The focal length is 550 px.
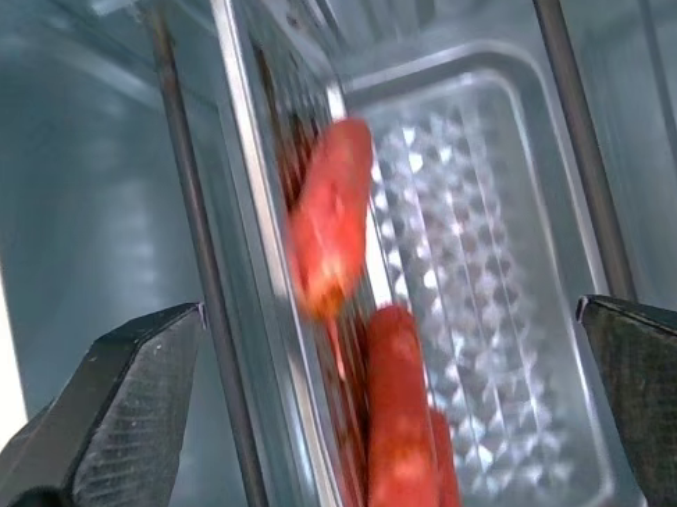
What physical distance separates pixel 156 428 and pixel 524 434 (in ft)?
0.861

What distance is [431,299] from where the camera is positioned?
30.2cm

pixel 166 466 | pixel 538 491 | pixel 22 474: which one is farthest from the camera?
pixel 538 491

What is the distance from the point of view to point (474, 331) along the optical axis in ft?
0.984

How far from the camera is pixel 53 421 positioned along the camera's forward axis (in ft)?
0.207

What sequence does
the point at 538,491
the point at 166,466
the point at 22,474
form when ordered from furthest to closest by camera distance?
1. the point at 538,491
2. the point at 166,466
3. the point at 22,474

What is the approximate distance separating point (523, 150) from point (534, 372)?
0.120m

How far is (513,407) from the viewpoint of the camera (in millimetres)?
296

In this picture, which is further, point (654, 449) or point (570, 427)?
point (570, 427)

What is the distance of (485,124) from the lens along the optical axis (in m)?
0.303

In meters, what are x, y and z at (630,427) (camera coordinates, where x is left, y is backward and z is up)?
(-0.045, -0.084, -0.027)

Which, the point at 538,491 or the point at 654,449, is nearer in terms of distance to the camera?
the point at 654,449

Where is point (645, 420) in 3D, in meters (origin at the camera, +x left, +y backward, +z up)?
(-0.045, -0.080, -0.024)

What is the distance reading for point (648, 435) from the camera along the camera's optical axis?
0.079m

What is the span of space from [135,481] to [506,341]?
10.23 inches

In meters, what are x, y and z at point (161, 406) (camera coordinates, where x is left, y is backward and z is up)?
(0.025, -0.077, -0.022)

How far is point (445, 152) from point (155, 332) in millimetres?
251

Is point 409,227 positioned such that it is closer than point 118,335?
No

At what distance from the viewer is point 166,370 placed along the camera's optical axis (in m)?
0.081

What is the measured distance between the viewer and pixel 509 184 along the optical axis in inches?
11.88

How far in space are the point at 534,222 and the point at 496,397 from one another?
9.7 cm

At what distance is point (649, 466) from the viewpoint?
0.257 feet

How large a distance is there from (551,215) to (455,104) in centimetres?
8.0
